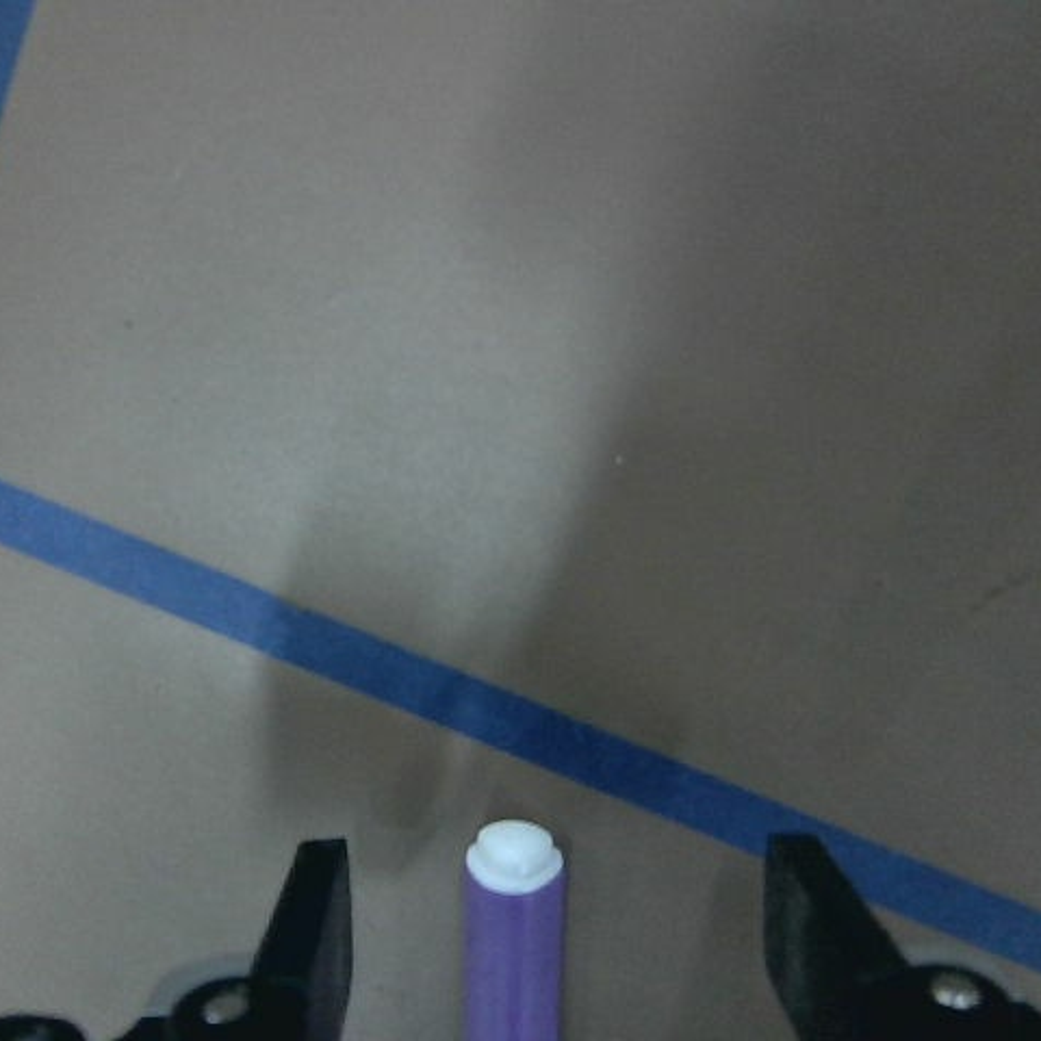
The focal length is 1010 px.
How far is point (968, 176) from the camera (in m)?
0.142
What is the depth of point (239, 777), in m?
0.168
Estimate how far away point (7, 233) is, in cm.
15.3
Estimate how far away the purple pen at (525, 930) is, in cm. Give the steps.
Physical size ≈ 1.5 cm
Edge pixels: (467, 930), (562, 930)
Apparent size = 562 − 467 = 95 px
Distance from the camera = focal length × physical size / apparent size = 1010 × 1.5 / 95 = 15.9 cm
